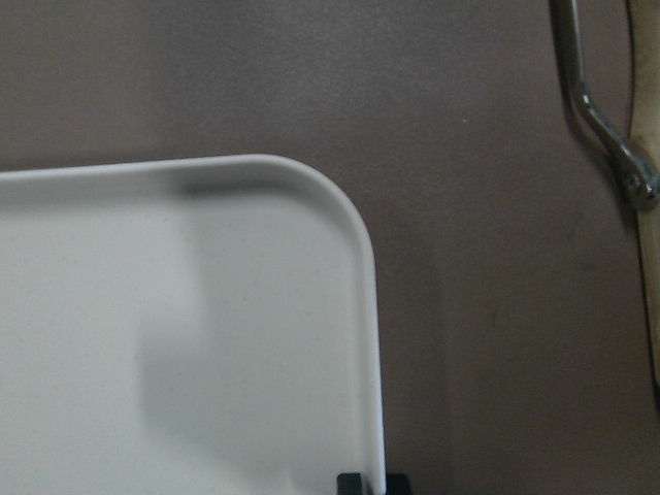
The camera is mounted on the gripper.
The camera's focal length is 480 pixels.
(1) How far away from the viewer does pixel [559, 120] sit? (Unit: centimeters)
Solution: I'd estimate 14.7 centimeters.
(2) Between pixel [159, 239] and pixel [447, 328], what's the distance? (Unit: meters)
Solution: Straight line: 0.095 meters.
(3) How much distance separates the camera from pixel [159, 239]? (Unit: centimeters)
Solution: Estimated at 15.2 centimeters.
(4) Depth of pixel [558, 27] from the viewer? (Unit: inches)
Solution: Its depth is about 5.8 inches.
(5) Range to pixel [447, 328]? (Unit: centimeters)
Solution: 15.0 centimeters.
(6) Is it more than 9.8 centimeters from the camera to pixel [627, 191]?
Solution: yep
